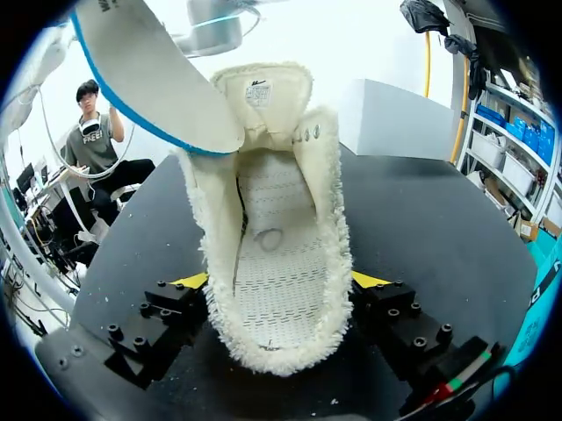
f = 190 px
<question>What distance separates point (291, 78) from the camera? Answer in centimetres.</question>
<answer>13.3 cm.</answer>
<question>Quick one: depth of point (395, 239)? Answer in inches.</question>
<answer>5.9 in.</answer>
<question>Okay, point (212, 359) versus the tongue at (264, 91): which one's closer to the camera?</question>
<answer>Point (212, 359).</answer>
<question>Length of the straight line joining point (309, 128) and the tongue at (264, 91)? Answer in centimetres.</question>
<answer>6.4 cm.</answer>
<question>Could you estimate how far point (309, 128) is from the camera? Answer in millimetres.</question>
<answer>126 mm.</answer>
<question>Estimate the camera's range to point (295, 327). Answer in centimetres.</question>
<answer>8.9 cm.</answer>
